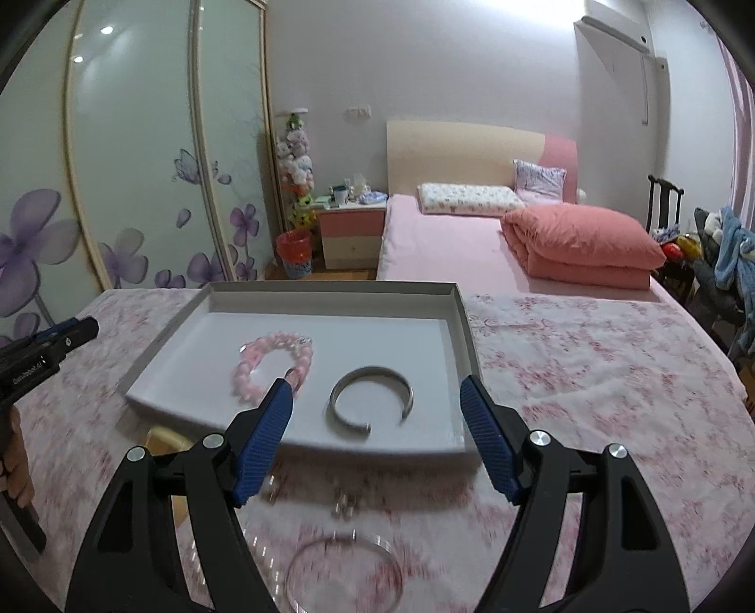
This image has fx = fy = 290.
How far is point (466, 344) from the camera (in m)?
0.26
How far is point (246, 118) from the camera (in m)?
1.49
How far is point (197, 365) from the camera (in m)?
0.27
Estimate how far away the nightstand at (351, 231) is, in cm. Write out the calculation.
Physical size ≈ 45.9 cm
Opposite edges: (351, 202), (351, 268)
Apparent size = 268 - 202 = 66 px
Distance = focal length × physical size / apparent size = 290 × 45.9 / 66 = 201.7 cm
